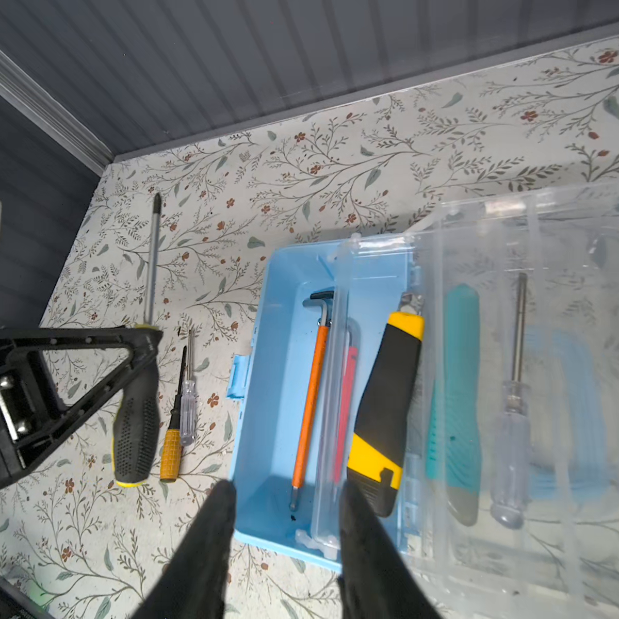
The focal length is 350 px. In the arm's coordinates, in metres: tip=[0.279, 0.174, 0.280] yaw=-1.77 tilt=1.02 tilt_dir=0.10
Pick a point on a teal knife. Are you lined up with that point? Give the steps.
Teal knife: at (454, 401)
Where the gripper would land, going straight down: (395, 496)
Offset right in the picture ≈ 0.049 m
Offset up in the picture ≈ 0.055 m
Picture right, in the arm's axes = (cos(yaw), sin(yaw)) = (cos(-1.77), sin(-1.77)) = (-0.198, -0.980)
Picture up, in the arm's axes = (-sin(yaw), cos(yaw)) = (0.980, -0.198)
Move = offset right · picture right + offset up · picture up = 0.049 · (-0.198, -0.980) + 0.055 · (0.980, -0.198) = (0.044, -0.059) m
New position = tip + move = (0.279, 0.174) + (0.044, -0.059) = (0.323, 0.115) m
Distance to move = √(0.044² + (-0.059)²) = 0.074 m
Lined up (within 0.02 m)? 0.074 ≥ 0.02, so no
